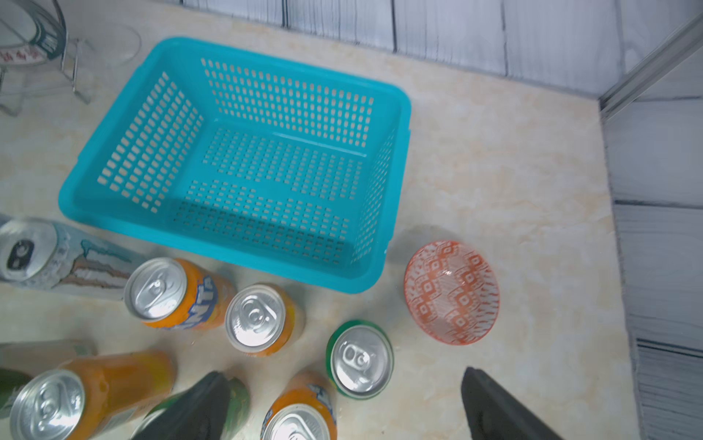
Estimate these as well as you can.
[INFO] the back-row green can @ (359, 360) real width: 59 mm
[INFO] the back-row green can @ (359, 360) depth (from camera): 216 mm
